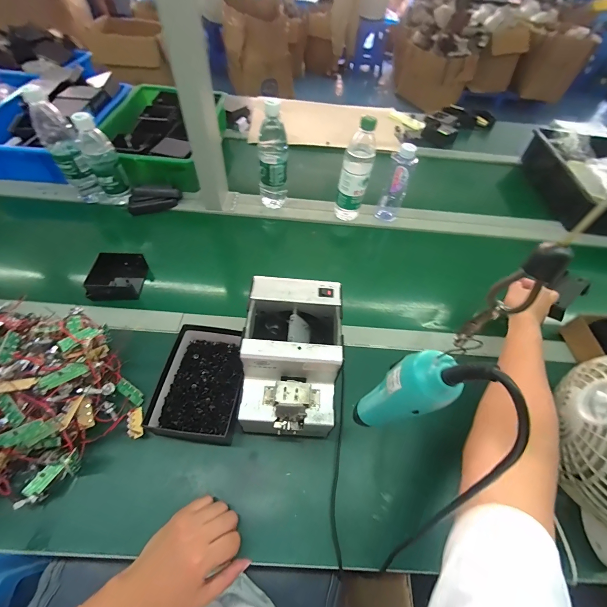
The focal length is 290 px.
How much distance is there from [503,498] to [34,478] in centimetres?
54.0

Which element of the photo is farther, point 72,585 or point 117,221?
point 117,221

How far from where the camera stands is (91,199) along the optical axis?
71.9 centimetres

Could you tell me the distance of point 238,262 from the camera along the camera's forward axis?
3.132ft

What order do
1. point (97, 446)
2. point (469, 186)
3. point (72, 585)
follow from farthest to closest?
point (469, 186)
point (72, 585)
point (97, 446)

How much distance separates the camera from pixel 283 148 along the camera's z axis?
63.0cm

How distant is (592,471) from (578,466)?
0.018m

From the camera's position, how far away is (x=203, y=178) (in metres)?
0.670

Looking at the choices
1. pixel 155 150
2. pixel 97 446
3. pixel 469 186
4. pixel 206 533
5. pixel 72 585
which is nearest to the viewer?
pixel 206 533

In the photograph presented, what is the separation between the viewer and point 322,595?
1.520 ft

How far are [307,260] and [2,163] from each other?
2.646 ft

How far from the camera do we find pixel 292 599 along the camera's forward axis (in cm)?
45.3

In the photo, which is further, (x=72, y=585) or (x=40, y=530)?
(x=72, y=585)

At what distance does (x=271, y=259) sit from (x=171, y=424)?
0.620 m

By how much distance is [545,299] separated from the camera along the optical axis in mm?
512

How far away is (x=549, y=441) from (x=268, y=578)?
1.513 feet

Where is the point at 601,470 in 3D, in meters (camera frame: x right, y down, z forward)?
(0.315, 0.177, 0.309)

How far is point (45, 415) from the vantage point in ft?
1.228

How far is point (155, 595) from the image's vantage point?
0.291m

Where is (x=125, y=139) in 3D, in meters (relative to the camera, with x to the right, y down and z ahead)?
(-0.481, -0.443, 0.792)

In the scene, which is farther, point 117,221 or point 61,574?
point 117,221

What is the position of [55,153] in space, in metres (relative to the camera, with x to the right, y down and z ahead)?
(-0.537, -0.326, 0.634)

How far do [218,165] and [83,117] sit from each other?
26.2cm
